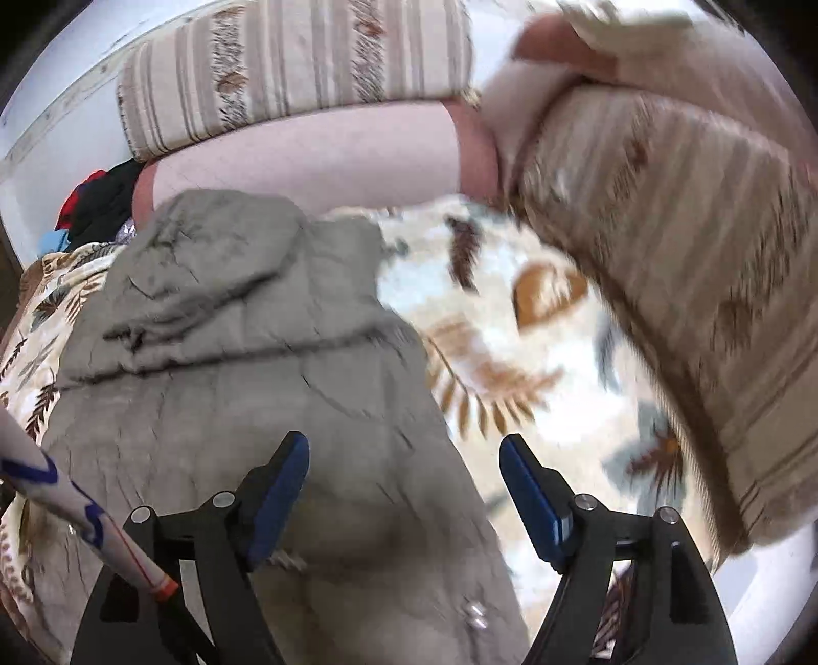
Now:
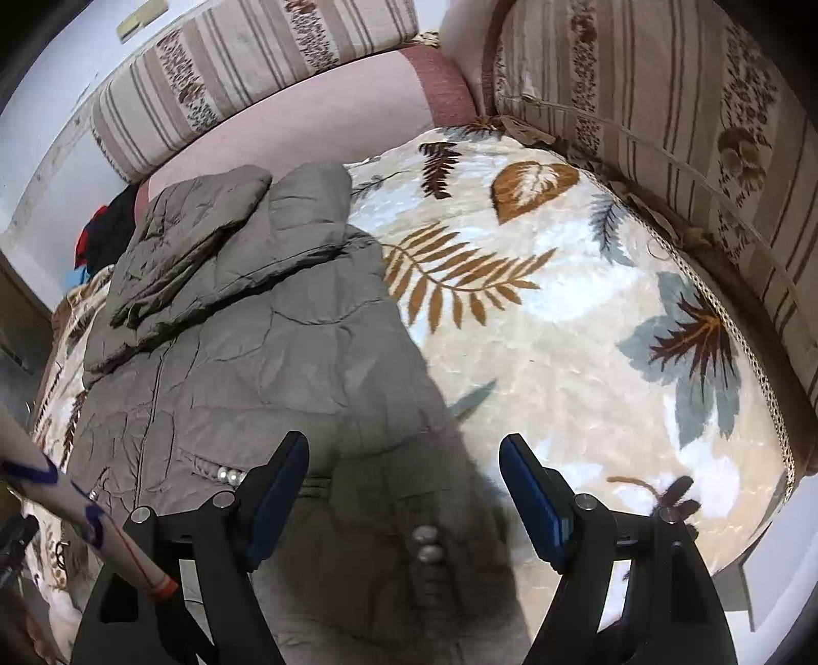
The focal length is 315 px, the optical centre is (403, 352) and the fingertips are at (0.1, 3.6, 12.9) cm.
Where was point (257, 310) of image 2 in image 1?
[288, 377]
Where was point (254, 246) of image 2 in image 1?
[291, 307]
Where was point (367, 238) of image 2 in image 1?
[409, 330]
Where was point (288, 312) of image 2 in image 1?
[327, 392]
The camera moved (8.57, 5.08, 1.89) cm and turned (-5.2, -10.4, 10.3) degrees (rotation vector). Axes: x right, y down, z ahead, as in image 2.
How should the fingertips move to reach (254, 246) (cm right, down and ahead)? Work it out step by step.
Match in image 1: (291, 307)
Lens distortion: too large to triangulate
Depth by eye ≈ 27.4 cm
Right of the camera ≈ -14.8 cm
Down from the camera ≈ -10.6 cm
From the fingertips = (right, down, depth) - fingertips = (-14.8, -10.6, 27.4) - (0.1, 3.6, 12.9) = (-14.9, -14.2, 14.5) cm
Between the fingers? no
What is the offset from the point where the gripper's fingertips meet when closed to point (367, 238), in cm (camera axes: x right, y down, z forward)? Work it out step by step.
Match in image 1: (409, 330)
Lens distortion: small
Without the rotation = (409, 330) rotated by (5.2, 10.4, -10.3) degrees = (460, 294)
Shift in x = 460 - 367 = 93 px
Pixels from centre = 460 - 403 = 57 px
Depth = (focal length · move right - pixels from centre · move ahead) / shift = (315 · 8.57 - 57 · 1.89) / 93 = (2699.55 - 107.73) / 93 = 2591.82 / 93 = 27.9 cm
Right of the camera ≈ -3.4 cm
Down from the camera ≈ -10.6 cm
From the fingertips = (right, down, depth) - fingertips = (-3.4, -10.6, 27.9) - (0.1, 3.6, 12.9) = (-3.5, -14.2, 15.0) cm
Between the fingers? no
